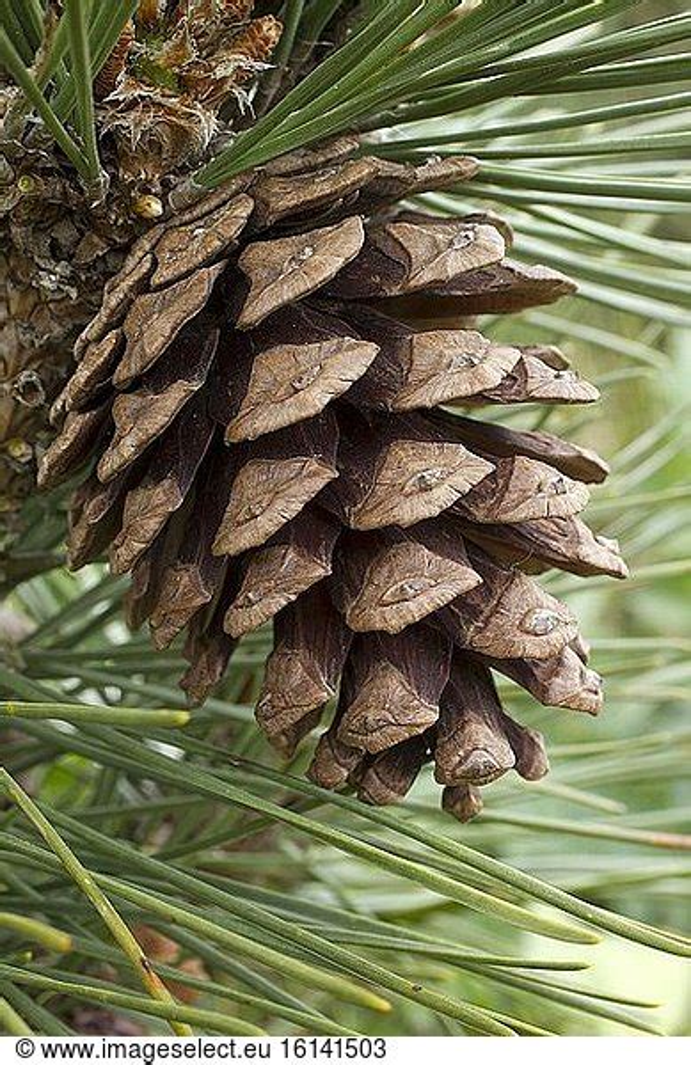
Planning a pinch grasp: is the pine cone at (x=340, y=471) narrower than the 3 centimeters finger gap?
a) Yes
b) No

b) No

